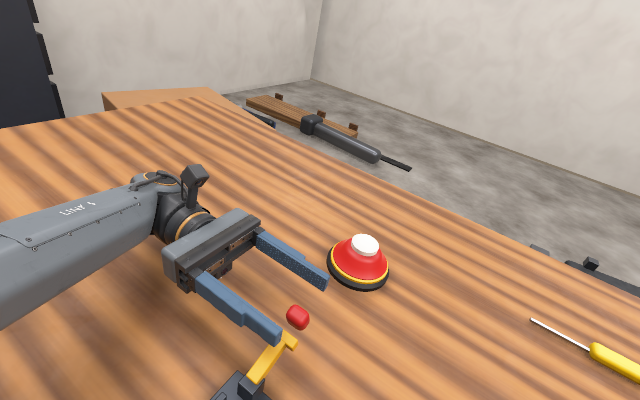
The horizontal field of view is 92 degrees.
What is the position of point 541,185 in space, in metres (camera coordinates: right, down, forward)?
(2.339, -0.153, 3.294)

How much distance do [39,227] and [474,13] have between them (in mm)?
4646

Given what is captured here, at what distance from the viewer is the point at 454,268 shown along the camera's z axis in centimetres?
61.9

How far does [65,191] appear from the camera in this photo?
592mm

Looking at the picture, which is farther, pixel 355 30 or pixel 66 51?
pixel 355 30

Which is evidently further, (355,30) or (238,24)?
(355,30)

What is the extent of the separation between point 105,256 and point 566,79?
4620mm

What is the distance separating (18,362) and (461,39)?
4692 mm

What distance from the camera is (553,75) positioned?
357.6cm

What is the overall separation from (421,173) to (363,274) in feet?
8.691

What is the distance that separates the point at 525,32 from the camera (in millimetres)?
3561

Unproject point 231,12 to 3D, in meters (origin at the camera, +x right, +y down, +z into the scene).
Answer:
(-0.957, -2.027, 3.373)

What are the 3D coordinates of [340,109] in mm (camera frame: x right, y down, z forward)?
(273, -1205, 4152)

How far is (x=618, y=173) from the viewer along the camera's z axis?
360.3 cm

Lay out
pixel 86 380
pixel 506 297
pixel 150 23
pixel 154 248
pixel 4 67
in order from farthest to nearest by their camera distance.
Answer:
1. pixel 150 23
2. pixel 4 67
3. pixel 506 297
4. pixel 154 248
5. pixel 86 380

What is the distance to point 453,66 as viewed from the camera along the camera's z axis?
407.8 cm

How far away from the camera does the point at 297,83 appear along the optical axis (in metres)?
4.824

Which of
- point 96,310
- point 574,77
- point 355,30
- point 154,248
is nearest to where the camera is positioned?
point 96,310

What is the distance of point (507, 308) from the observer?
55.6 centimetres

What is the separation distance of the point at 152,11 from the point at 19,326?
313.5 cm

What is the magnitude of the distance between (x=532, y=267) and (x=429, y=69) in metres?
4.189

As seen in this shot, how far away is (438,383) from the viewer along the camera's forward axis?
1.377 feet

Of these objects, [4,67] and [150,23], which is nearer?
[4,67]
